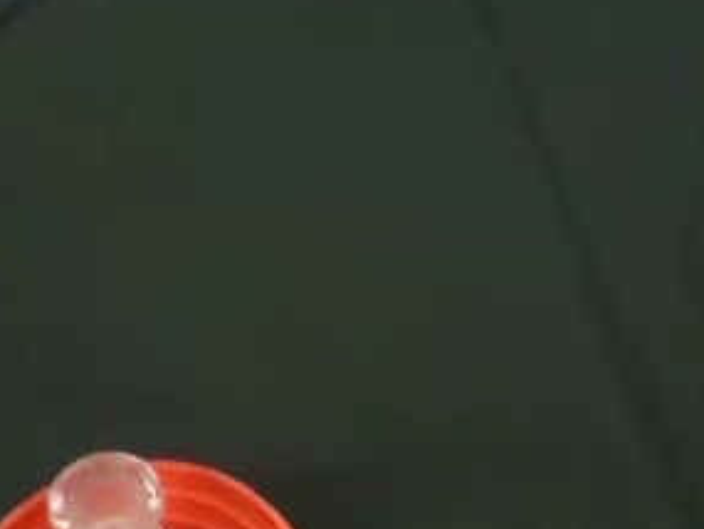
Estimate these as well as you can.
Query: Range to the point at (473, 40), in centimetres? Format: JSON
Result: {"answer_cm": 58.8}
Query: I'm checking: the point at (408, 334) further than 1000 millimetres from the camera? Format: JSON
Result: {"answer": false}
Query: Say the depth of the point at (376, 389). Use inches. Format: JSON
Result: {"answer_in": 18.7}
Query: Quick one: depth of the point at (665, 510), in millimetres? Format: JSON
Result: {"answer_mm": 438}
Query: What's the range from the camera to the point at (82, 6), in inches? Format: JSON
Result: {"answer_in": 24.6}
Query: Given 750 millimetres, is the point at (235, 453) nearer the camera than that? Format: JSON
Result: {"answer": true}
